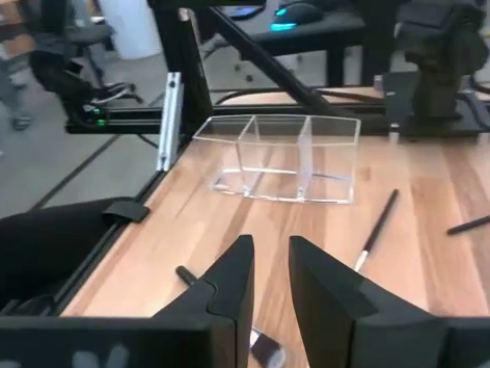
What's the fingertip-to-target distance if the target is the small brush at pixel (269, 352) in millimeters? Answer in JSON. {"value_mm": 174}
